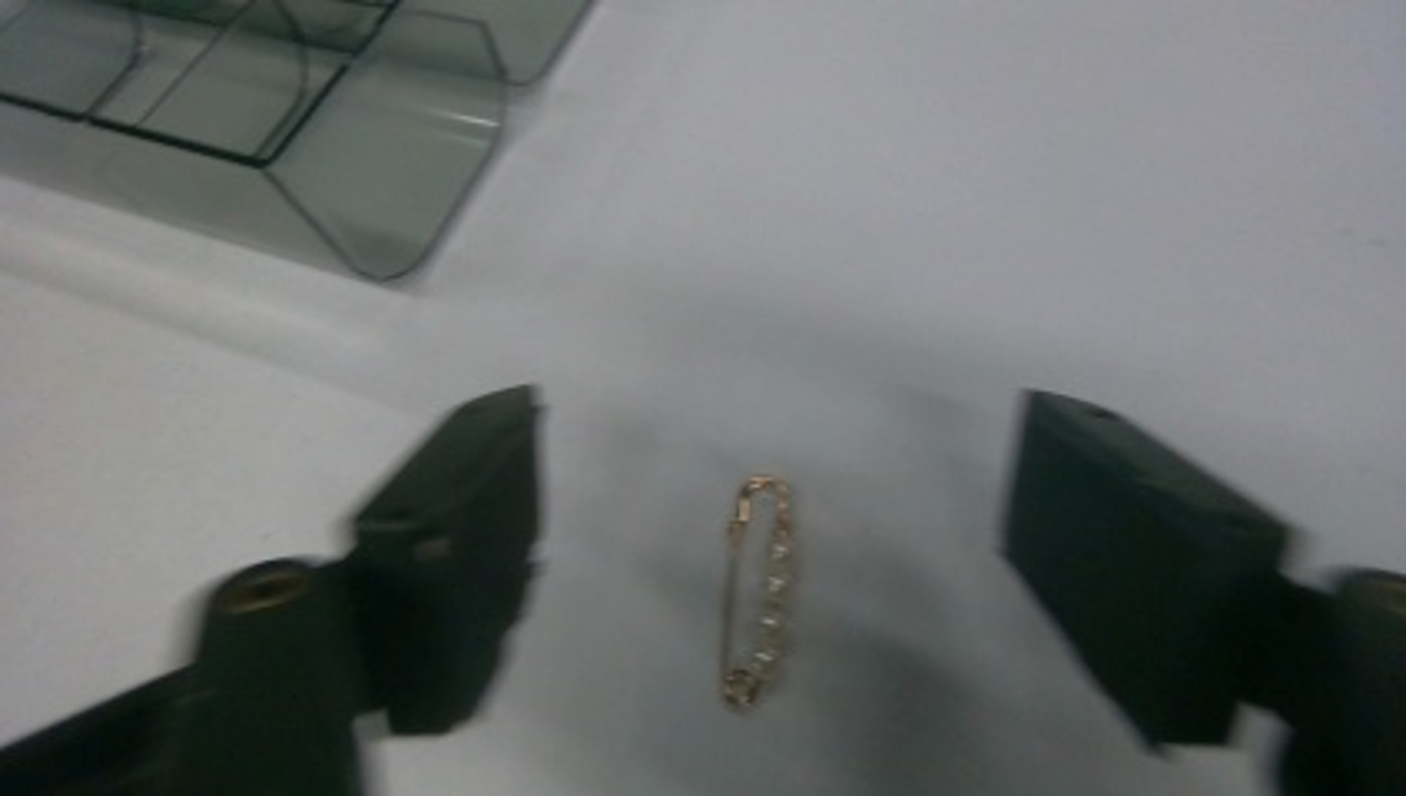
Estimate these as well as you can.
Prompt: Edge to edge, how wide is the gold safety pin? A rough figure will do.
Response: 12 millimeters

